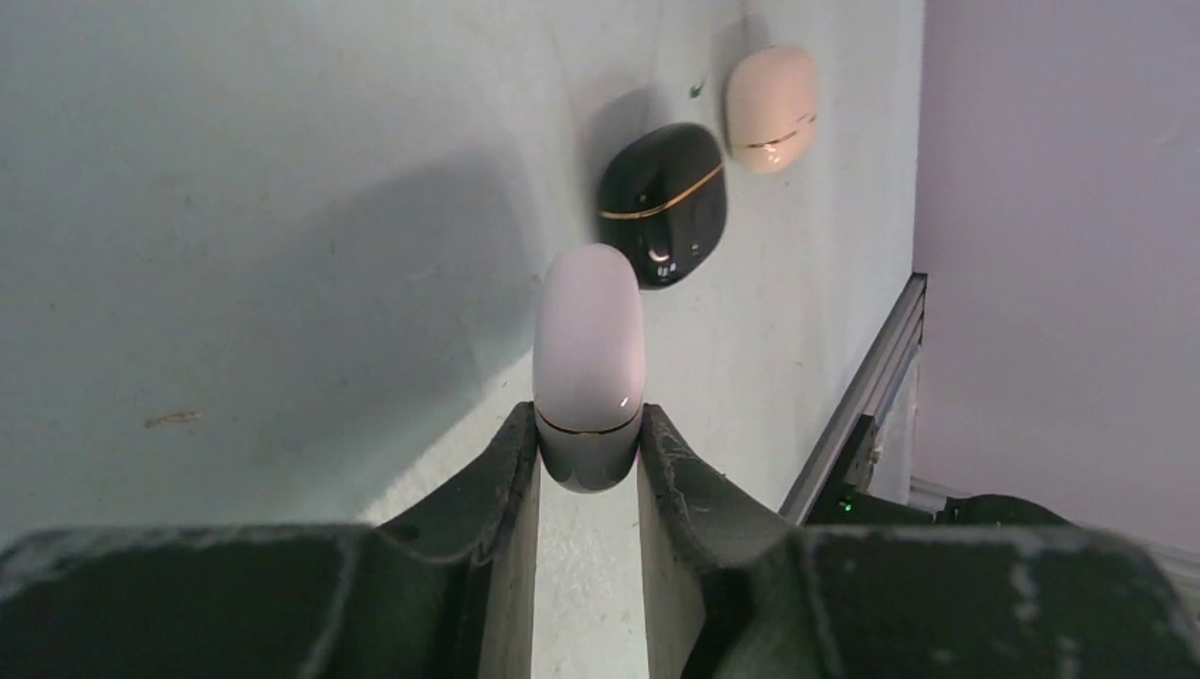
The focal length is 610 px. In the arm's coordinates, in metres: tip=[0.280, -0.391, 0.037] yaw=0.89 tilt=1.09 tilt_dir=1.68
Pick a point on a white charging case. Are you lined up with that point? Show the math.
White charging case: at (589, 338)
Going straight down, the gripper lands at: (513, 394)
Error right in the image ~ -0.025 m (measured parallel to the ground, though from here the point appears right of the landing spot)
Error up in the image ~ 0.024 m
Image right, in the arm's axes = (cos(yaw), sin(yaw)) = (cos(0.89), sin(0.89)) = (0.629, 0.777)
Image up, in the arm's axes = (-sin(yaw), cos(yaw)) = (-0.777, 0.629)
Move = error right * image right + error up * image up = -0.025 * (0.629, 0.777) + 0.024 * (-0.777, 0.629) = (-0.034, -0.004) m
Target = tip + move = (0.280, -0.391) + (-0.034, -0.004) = (0.246, -0.395) m
Length of the move = sqrt((-0.034)**2 + (-0.004)**2) = 0.034 m
Lined up (within 0.02 m)? 0.034 >= 0.02, so no
